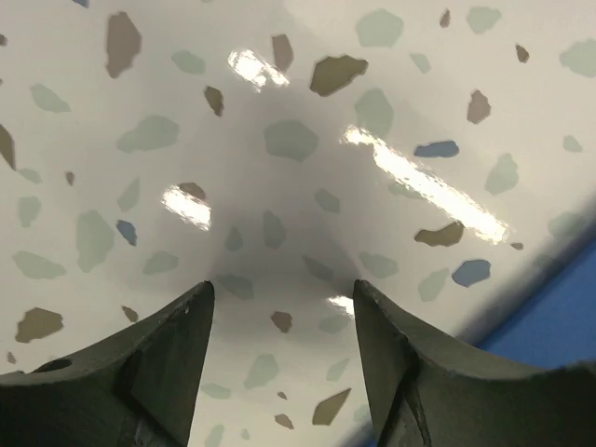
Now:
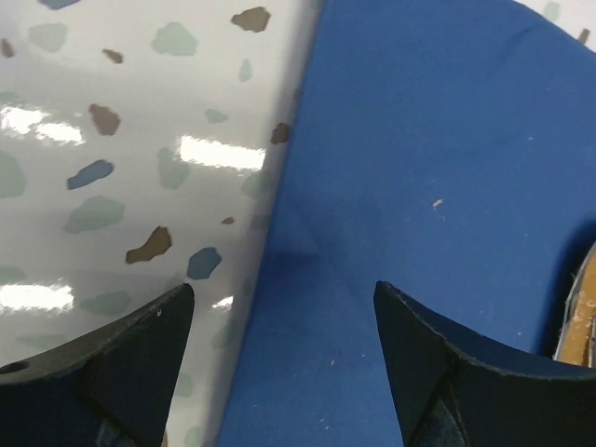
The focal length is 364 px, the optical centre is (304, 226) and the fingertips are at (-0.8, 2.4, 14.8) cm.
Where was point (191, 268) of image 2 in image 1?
[459, 271]
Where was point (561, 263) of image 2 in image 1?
out of view
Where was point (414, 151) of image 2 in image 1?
out of view
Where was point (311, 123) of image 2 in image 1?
out of view
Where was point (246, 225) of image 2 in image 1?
[529, 258]
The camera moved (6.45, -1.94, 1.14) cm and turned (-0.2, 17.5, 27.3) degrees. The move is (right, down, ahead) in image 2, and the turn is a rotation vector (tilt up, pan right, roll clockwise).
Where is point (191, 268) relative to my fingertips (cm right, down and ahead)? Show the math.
In image 1: (459, 271)
Lens distortion: small
Without the rotation = (459, 271) rotated by (0.2, -17.5, -27.3) degrees = (346, 221)
Shift in x = 346 - 191 = 155 px
Pixels from centre = 346 - 304 = 42 px
Depth = (focal length · move right - pixels from centre · move ahead) / shift = (364 · 6.45 - 42 · 1.14) / 155 = (2347.8 - 47.88) / 155 = 2299.92 / 155 = 14.8 cm
Right of the camera = (x - centre x) · depth / focal length = (191 - 304) · 14.8 / 364 = -4.6 cm
Down from the camera = (y - centre y) · depth / focal length = (268 - 226) · 14.8 / 364 = 1.7 cm
Offset = (right, down, depth) - fingertips = (-4.6, 1.7, 14.8) - (-0.8, 2.4, 14.8) = (-3.8, -0.7, 0.0) cm
Would closing now pinch that exact spot? maybe
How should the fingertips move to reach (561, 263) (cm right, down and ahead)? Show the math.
In image 1: out of view, so can't triangulate
Depth by eye ≈ 24.9 cm
Right of the camera ≈ 17.8 cm
Down from the camera ≈ 2.5 cm
Offset = (right, down, depth) - fingertips = (17.8, 2.5, 24.9) - (-0.8, 2.4, 14.8) = (18.6, 0.1, 10.1) cm
Would closing now pinch that exact spot? no
